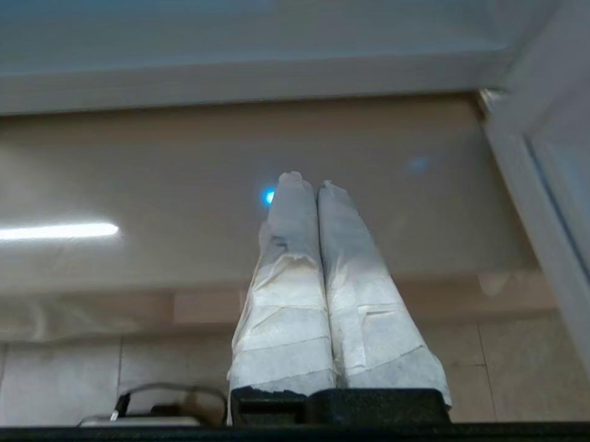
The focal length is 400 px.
Comparing how far point <374, 52> and point <486, 360> are from the camera, the nearer is point <374, 52>.
The direct distance between point <195, 348> and point <155, 19> works out to 91.0 cm.
The depth of point <155, 19> is 23.5 cm.
The distance separating point <294, 58> and point <68, 29> is roughly 13.7 cm.
